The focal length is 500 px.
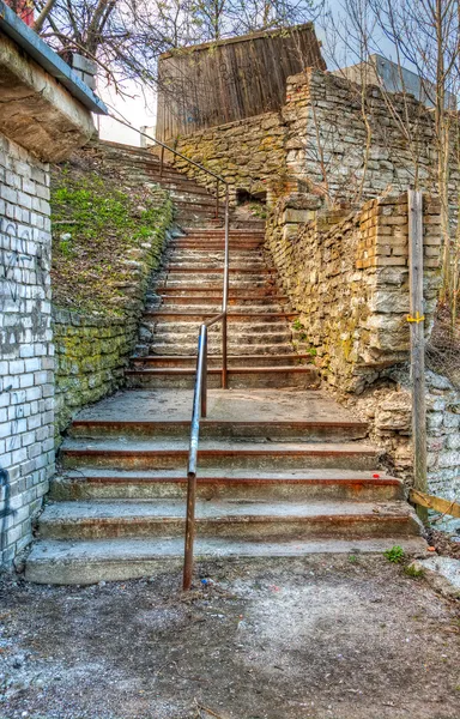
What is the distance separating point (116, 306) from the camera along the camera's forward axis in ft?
17.5

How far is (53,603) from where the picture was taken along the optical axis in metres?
2.54

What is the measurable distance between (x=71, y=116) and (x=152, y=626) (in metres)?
2.78

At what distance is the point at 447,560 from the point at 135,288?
4.23m

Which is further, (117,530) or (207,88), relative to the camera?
(207,88)

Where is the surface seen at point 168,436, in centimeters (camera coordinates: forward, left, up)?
(393, 48, -60)

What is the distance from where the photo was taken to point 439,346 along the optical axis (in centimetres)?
450

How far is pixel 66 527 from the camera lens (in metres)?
3.05

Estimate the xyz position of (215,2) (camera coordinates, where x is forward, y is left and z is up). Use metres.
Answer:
(7.39, 0.22, 5.22)

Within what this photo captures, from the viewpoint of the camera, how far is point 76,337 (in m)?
4.12

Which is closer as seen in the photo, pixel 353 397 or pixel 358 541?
pixel 358 541

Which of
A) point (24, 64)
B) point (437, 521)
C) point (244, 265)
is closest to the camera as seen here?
point (24, 64)

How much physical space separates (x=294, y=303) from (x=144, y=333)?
6.27ft

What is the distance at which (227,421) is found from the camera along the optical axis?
3.96m

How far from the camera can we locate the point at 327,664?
6.72 feet

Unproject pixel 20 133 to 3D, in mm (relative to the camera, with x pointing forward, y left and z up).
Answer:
(2904, 1203, 1300)

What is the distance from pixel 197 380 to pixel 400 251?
1.80 meters

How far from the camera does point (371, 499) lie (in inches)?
133

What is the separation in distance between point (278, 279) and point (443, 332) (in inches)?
112

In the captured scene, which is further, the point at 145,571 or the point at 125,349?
the point at 125,349

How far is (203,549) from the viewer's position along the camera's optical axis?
290cm

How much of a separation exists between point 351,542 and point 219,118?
10638mm

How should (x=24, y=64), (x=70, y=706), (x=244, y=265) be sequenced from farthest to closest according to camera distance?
(x=244, y=265) → (x=24, y=64) → (x=70, y=706)
